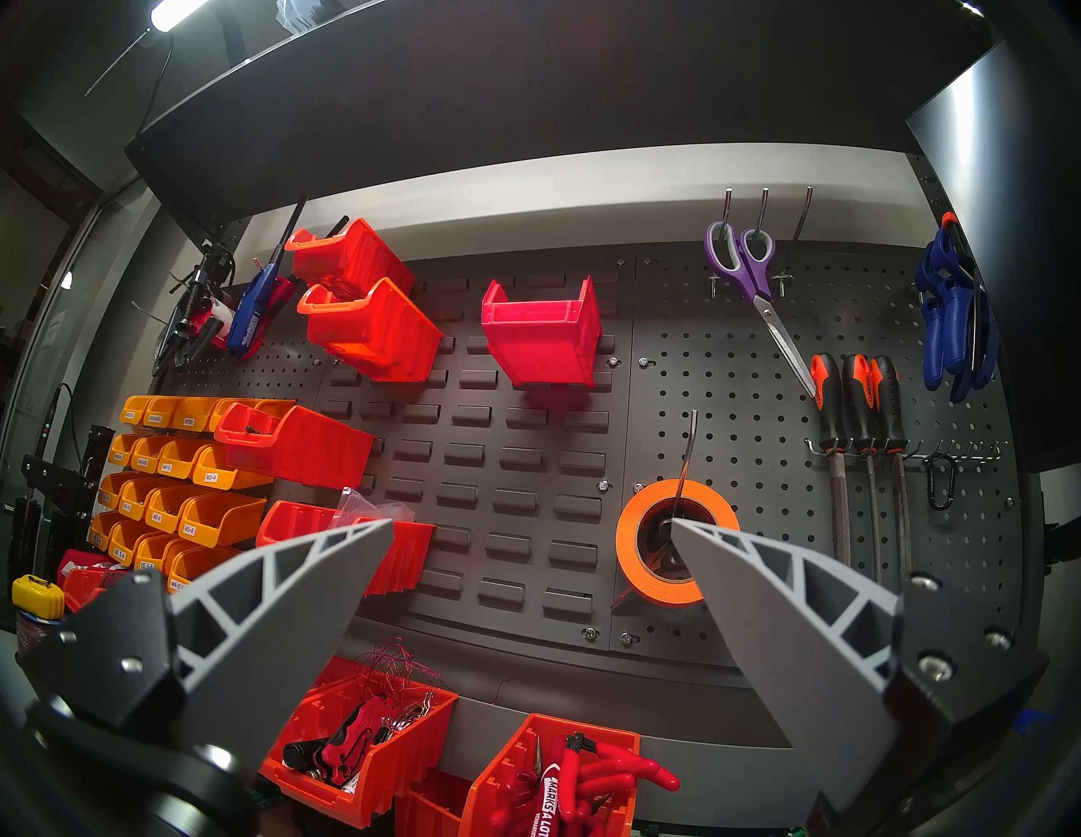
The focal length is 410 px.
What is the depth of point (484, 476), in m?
0.490
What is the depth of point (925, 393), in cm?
38.2
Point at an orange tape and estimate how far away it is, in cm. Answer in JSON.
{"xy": [669, 594], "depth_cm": 34.6}
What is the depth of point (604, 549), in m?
0.428
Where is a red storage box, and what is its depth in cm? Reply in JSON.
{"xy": [309, 449], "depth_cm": 43.3}
